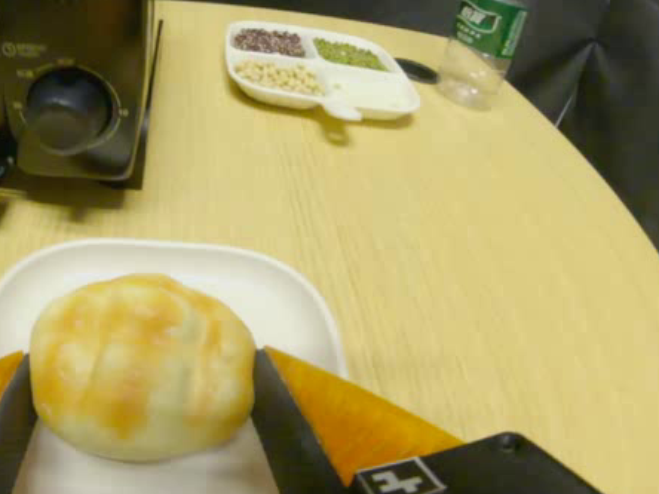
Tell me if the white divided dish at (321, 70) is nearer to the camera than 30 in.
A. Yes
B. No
A.

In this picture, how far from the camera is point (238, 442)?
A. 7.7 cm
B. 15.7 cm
B.

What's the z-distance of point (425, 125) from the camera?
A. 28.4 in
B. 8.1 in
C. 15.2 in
C.

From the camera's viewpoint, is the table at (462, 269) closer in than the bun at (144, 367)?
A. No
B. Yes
A.

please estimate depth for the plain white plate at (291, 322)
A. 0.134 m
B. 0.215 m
B.

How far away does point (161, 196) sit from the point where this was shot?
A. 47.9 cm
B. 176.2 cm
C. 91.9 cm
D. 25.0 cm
D.

